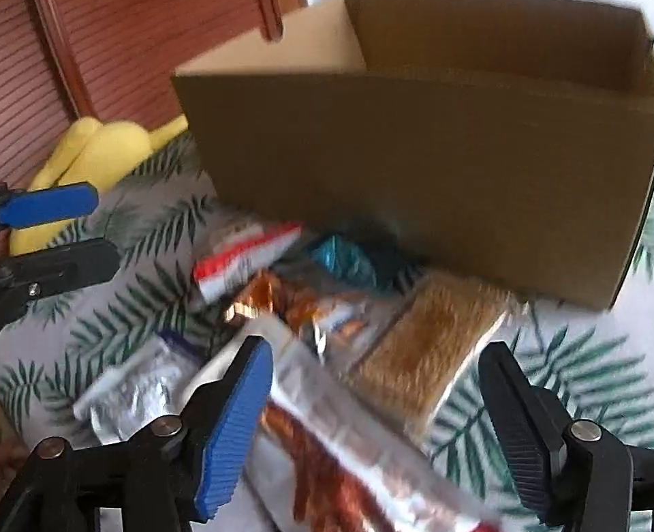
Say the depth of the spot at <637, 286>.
Approx. 8 inches.
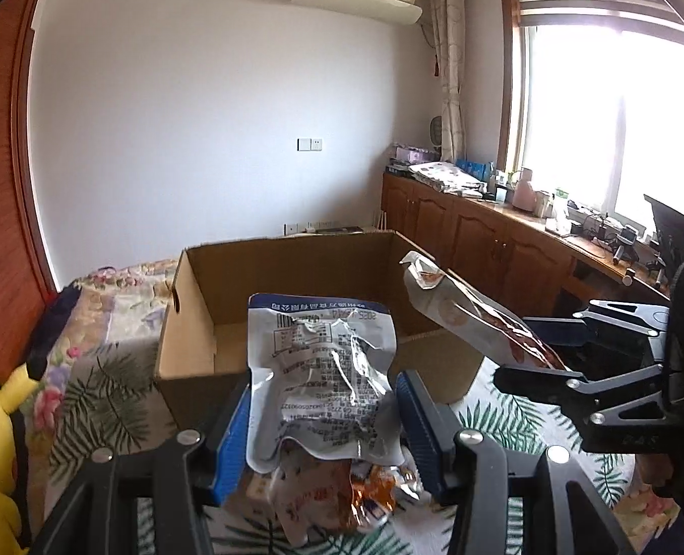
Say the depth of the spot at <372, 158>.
Approx. 86 inches.
